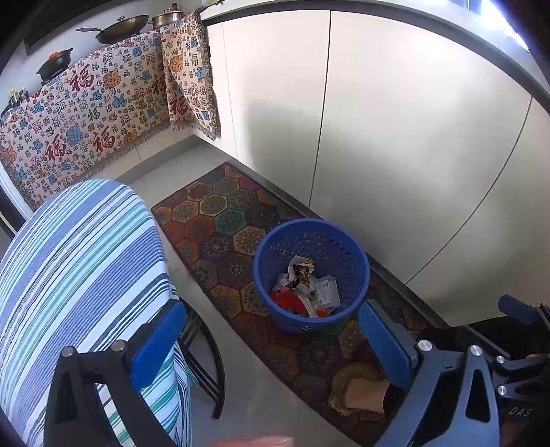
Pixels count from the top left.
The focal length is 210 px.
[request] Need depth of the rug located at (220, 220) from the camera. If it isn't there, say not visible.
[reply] It's about 82.5 cm away.
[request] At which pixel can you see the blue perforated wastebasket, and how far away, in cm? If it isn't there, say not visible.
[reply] (311, 272), 62.9 cm
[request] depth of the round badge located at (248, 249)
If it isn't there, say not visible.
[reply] not visible
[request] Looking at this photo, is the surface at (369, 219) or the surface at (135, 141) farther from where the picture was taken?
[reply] The surface at (135, 141) is farther.
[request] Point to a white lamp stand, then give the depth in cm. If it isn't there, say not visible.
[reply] not visible
